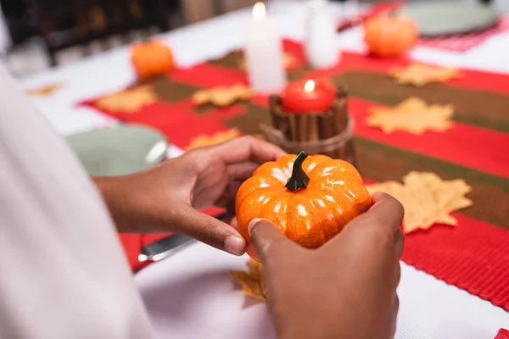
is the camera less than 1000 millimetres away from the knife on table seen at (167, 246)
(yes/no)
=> Yes
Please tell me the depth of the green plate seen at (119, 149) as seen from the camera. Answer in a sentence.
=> Along the camera's viewing axis, the green plate seen at (119, 149) is 781 millimetres out.
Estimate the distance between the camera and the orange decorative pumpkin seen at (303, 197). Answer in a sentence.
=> The range from the camera to the orange decorative pumpkin seen at (303, 197) is 539 millimetres.
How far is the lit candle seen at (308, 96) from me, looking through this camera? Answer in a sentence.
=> The lit candle seen at (308, 96) has a depth from the camera of 695 millimetres.
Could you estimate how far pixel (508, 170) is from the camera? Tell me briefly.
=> Pixel (508, 170) lies at roughly 685 millimetres from the camera.
